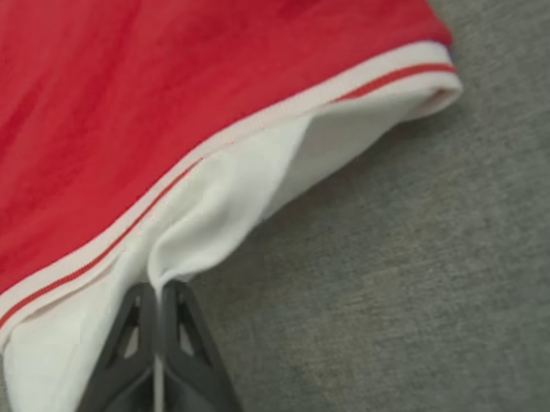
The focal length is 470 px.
Operator: Roughly how far is the spot at (x=411, y=180) from the spot at (x=333, y=322) in the actual scene in centimeters?
Robot: I'd say 3.6 cm.
Operator: Which has the larger depth value, the spot at (x=354, y=252) or the spot at (x=47, y=247)?
Robot: I think the spot at (x=47, y=247).
Operator: Quick one: the spot at (x=512, y=292) or the spot at (x=162, y=142), which is farther out from the camera?
Robot: The spot at (x=162, y=142), by depth.
Operator: Please determine how far apart the spot at (x=162, y=142) and the spot at (x=47, y=247) are. Give it in centimeters.
Robot: Best guess: 5.4 cm.
